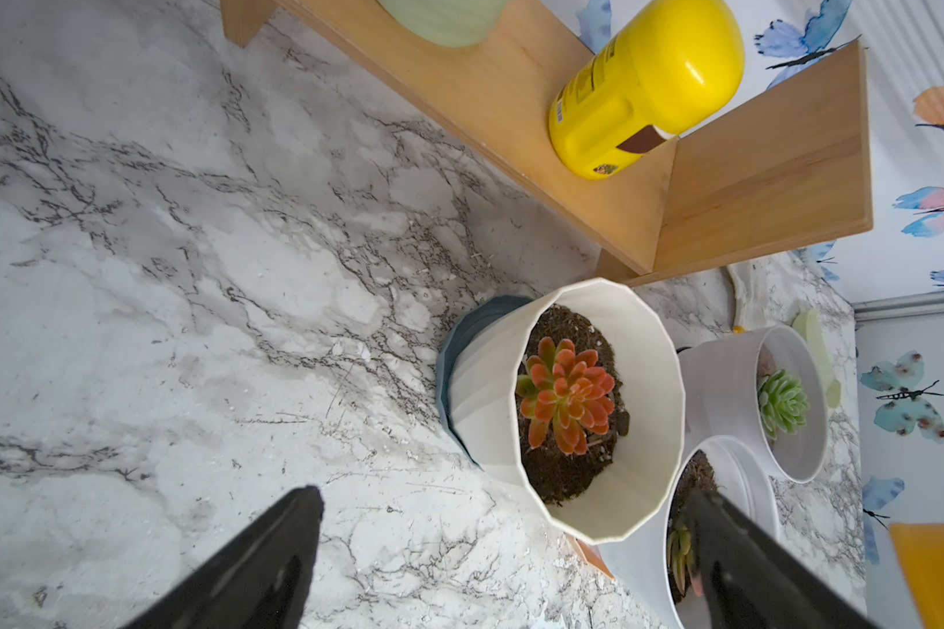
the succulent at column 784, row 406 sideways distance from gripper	Right by 25.3 cm
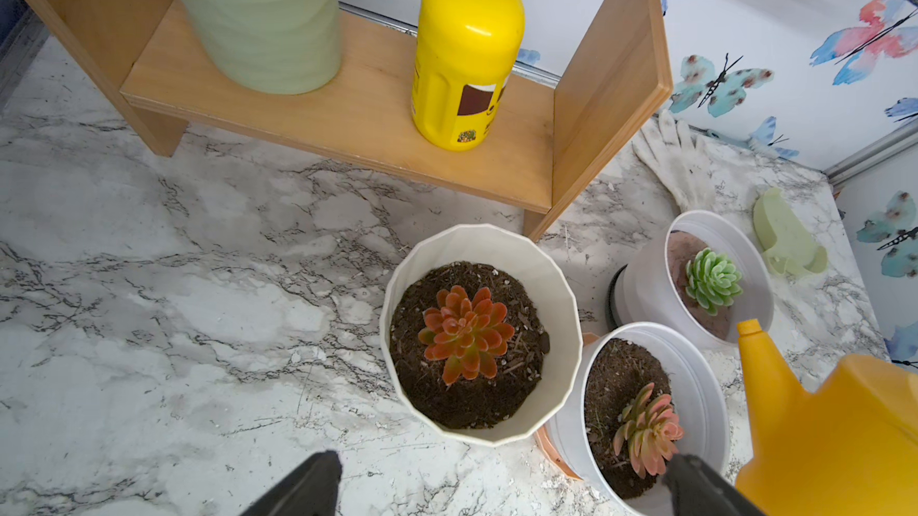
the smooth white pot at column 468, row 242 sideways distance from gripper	Left by 2.6 cm
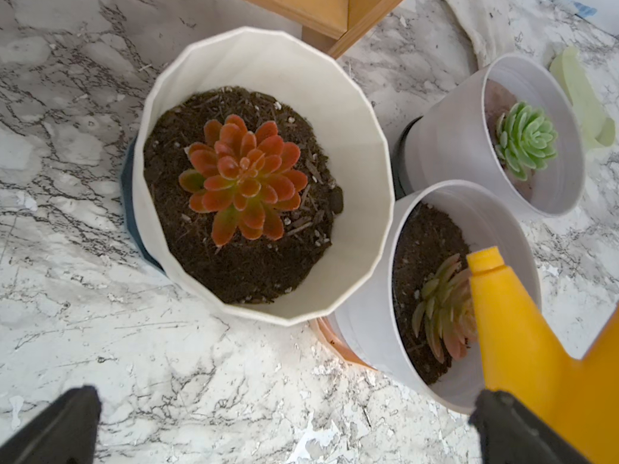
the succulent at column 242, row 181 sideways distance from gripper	Left by 2.2 cm
